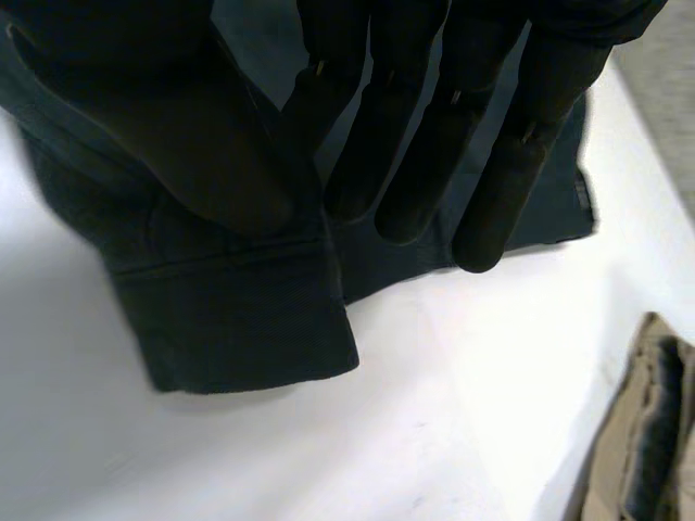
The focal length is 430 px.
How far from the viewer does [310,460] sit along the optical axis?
17.3cm

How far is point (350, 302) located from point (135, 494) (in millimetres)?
116

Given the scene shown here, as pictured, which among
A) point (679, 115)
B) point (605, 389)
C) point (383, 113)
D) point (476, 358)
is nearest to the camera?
point (383, 113)

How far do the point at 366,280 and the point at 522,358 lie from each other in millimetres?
126

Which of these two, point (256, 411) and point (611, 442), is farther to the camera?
point (611, 442)

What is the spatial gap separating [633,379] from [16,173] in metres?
0.395

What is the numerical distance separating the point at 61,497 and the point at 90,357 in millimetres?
42

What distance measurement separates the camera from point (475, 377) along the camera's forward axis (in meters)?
0.241

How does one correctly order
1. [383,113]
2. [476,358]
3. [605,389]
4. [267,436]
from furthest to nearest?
[605,389], [476,358], [267,436], [383,113]

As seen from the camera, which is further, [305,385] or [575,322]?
[575,322]

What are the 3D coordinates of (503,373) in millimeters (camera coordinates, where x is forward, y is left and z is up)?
(255, -95, -70)

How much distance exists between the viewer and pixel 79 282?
0.149 metres

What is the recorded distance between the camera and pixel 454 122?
124 mm

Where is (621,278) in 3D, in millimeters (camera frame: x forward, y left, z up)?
(384, -252, -19)

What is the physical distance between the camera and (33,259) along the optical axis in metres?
0.144

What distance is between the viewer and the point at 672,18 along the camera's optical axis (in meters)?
0.547

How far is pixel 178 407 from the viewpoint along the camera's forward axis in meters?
0.154

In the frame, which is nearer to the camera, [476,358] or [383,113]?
[383,113]

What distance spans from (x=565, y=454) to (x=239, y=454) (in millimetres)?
208

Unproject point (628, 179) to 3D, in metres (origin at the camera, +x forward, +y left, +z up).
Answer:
(0.482, -0.323, 0.088)

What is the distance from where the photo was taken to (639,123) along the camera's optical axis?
0.579 metres

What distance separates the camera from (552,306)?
0.308 meters

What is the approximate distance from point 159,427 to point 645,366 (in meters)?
0.353
